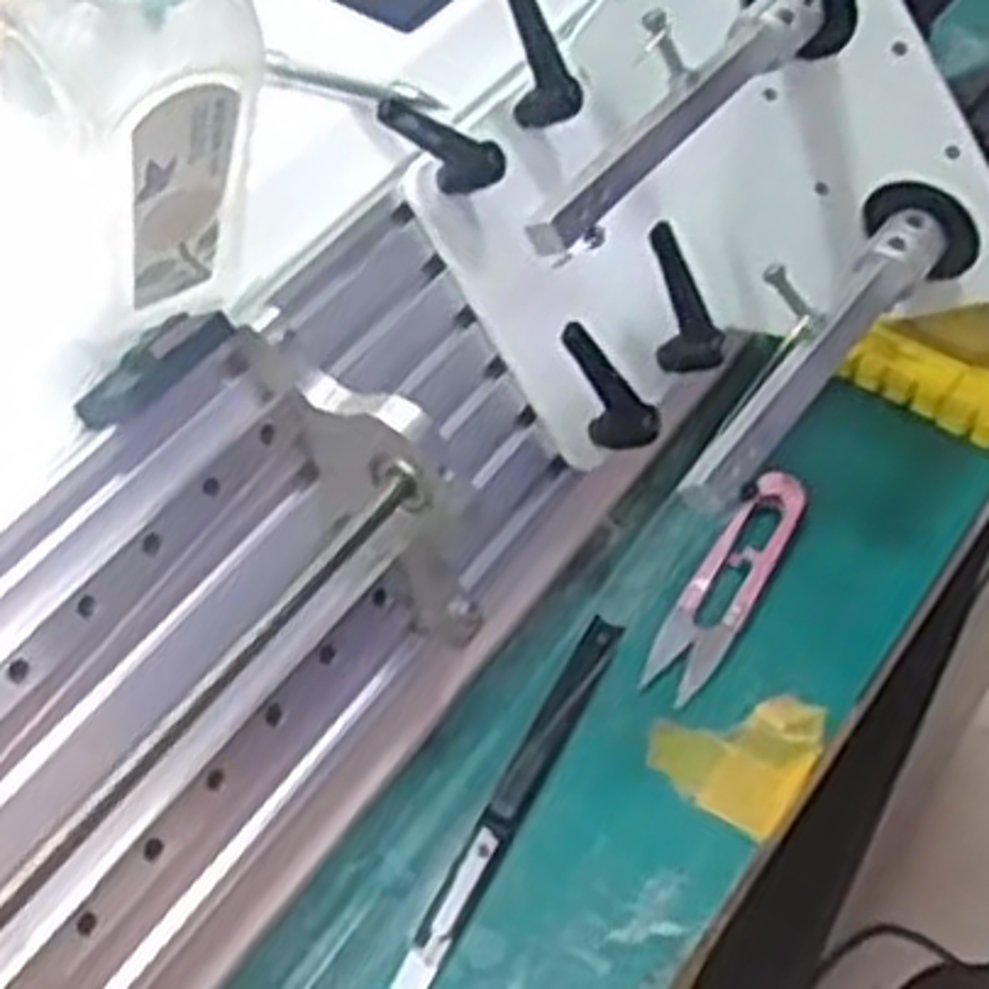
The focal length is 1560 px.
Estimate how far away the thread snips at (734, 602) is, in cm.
53.4
